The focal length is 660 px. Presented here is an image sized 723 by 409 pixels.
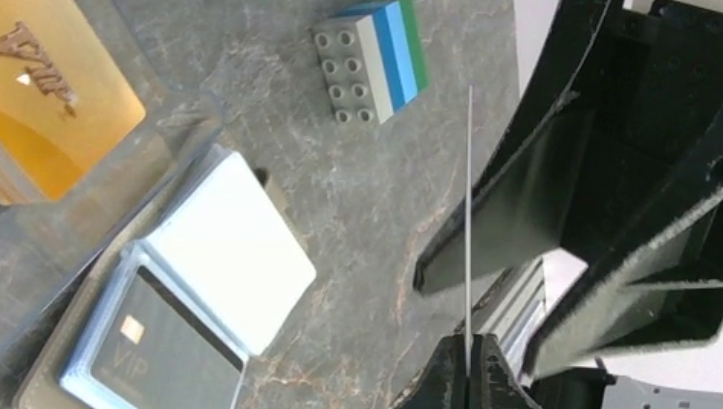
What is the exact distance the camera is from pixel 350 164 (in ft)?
1.50

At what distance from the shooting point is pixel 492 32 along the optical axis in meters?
0.68

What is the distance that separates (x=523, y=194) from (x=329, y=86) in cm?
22.3

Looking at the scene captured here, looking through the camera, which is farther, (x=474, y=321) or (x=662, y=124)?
(x=474, y=321)

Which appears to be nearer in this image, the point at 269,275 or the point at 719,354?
the point at 269,275

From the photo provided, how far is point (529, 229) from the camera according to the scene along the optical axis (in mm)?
244

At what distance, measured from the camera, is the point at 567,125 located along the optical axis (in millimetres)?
232

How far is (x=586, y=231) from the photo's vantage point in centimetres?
25.2

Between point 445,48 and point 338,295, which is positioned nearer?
point 338,295

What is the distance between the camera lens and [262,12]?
15.00 inches

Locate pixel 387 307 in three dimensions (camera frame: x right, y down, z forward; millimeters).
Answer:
(21, 79, 505)

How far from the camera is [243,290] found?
0.35m

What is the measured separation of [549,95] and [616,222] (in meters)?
0.06

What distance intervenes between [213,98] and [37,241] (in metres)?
0.11

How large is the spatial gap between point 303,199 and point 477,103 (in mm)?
299

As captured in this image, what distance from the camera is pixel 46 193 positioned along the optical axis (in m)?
0.25

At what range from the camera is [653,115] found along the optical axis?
0.732 ft

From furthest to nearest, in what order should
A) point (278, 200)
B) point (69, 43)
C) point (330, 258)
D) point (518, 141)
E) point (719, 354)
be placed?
point (719, 354)
point (330, 258)
point (278, 200)
point (69, 43)
point (518, 141)

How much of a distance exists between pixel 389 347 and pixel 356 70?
0.21m

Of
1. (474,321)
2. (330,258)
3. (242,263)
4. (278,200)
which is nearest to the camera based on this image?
(242,263)

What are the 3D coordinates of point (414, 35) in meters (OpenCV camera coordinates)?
(0.038, -0.115, 0.465)

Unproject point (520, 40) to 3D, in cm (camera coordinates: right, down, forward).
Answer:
(18.2, -18.7, 75.3)

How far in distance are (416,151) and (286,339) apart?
0.680 ft
